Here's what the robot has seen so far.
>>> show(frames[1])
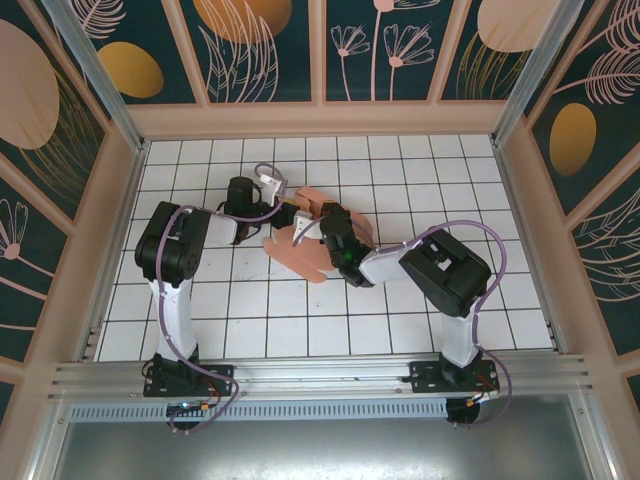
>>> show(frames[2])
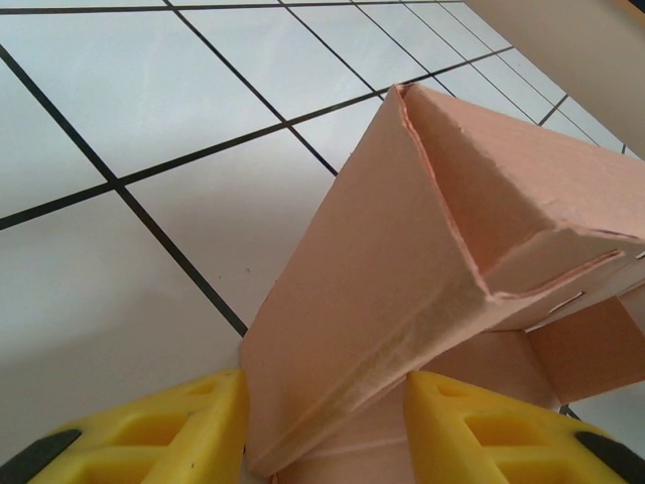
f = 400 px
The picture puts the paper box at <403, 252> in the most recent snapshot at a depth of 0.064 metres.
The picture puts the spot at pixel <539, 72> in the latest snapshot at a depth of 0.543 metres.
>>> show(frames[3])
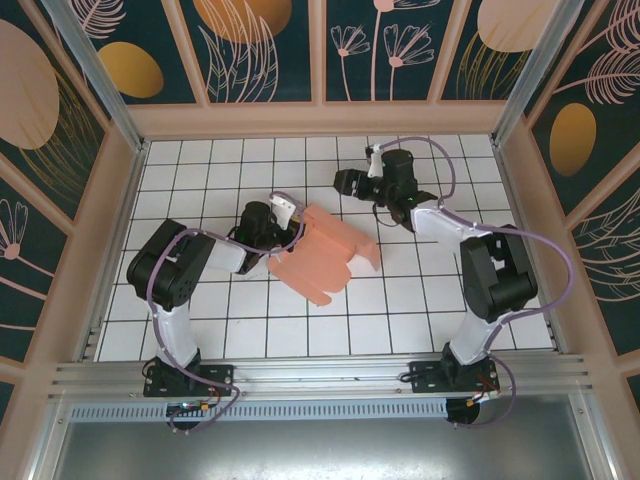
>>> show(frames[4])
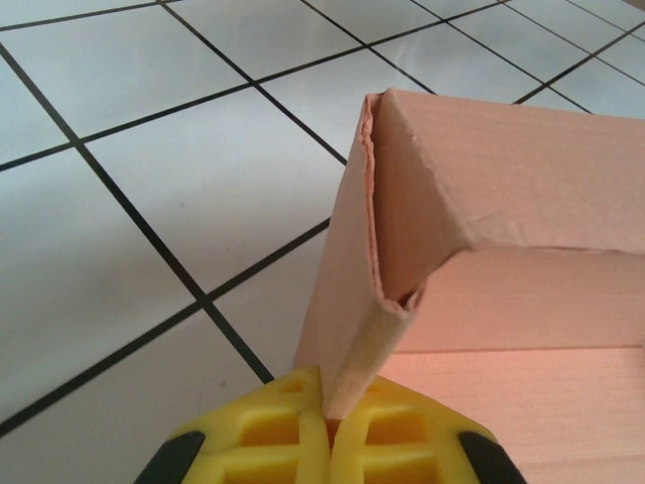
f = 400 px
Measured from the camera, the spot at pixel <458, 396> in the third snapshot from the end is 0.077 metres away.
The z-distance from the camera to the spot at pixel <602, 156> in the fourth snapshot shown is 0.071 metres.
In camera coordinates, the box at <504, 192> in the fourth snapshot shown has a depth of 0.054 metres.
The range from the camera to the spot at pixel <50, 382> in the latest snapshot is 0.122 metres.
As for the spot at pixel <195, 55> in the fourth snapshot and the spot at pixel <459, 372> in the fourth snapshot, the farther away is the spot at pixel <195, 55> in the fourth snapshot.
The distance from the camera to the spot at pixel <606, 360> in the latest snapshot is 0.157 metres.
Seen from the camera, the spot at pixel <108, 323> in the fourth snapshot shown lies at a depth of 0.136 metres.
